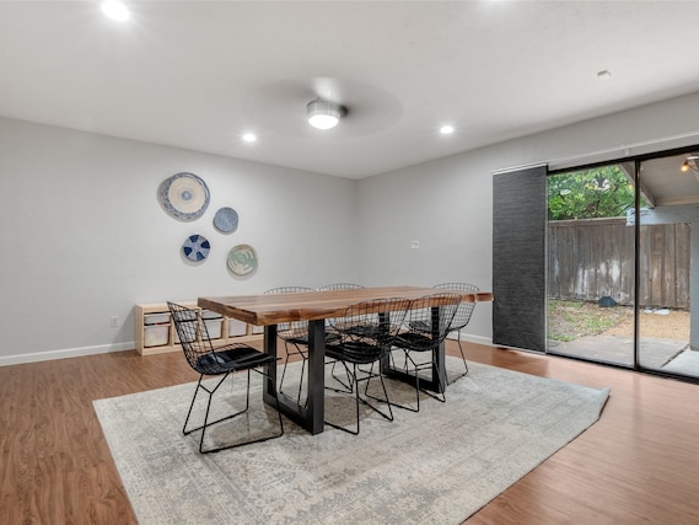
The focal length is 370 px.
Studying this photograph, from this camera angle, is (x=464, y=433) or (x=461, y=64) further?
(x=461, y=64)

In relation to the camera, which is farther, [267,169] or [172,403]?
[267,169]

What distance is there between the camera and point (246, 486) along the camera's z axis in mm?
1778

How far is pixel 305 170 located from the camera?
6.02 metres

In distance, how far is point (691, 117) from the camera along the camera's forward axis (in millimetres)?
3198

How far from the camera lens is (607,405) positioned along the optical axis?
2793mm

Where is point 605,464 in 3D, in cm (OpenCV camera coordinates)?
(137, 108, 199)

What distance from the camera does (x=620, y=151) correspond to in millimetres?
3673

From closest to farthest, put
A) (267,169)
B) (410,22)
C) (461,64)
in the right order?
(410,22) → (461,64) → (267,169)

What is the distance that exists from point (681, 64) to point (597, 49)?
763 millimetres

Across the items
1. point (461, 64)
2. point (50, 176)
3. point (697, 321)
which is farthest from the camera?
point (50, 176)

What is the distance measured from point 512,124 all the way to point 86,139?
4.69m

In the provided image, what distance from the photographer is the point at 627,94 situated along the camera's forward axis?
322 centimetres

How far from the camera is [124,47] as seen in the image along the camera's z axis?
2.56m

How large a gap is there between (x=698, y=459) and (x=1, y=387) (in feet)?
16.3

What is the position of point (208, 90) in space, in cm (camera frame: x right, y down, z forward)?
(-121, -147, 320)

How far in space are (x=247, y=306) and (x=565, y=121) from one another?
3.71m

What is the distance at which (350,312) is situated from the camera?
2.33 metres

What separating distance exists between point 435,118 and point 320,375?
2.84 m

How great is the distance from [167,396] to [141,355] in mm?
1520

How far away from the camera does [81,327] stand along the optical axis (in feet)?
13.8

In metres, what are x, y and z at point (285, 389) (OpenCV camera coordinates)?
(-0.54, 1.06, 3.14)

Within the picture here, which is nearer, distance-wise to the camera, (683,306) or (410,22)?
(410,22)
